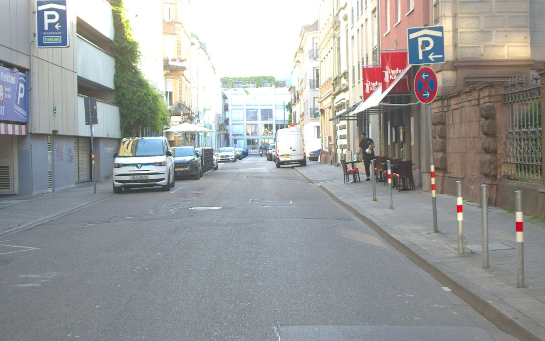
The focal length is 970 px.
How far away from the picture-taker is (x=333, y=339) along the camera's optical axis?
298 inches

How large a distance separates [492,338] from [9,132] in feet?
82.9

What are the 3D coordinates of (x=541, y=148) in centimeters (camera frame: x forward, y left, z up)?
(1704, -474, 32)

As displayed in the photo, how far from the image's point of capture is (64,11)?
30.9m

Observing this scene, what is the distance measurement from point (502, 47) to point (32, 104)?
47.3 ft

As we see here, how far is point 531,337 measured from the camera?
7585 millimetres

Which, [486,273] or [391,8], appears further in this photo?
[391,8]

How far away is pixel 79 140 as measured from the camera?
37118mm

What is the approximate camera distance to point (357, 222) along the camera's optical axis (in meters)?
18.7

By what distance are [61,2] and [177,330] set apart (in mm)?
24574

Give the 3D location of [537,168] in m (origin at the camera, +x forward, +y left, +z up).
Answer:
(17.39, -4.77, -0.02)

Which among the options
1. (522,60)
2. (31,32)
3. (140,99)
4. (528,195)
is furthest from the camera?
(140,99)

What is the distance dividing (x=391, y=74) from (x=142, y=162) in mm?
9092

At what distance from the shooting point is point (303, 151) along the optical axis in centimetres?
6558

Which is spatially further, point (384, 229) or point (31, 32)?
point (31, 32)

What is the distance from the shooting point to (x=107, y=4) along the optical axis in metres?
44.2

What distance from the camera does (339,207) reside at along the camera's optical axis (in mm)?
23048

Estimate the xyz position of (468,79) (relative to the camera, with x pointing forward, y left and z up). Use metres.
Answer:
(24.15, -4.92, 2.15)

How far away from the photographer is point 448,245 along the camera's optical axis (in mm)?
13542

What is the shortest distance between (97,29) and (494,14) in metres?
26.1

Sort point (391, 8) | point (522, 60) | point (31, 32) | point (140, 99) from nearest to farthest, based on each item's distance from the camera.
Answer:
point (522, 60) < point (31, 32) < point (391, 8) < point (140, 99)

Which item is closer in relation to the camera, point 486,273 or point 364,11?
point 486,273

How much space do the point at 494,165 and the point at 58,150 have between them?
1871 cm
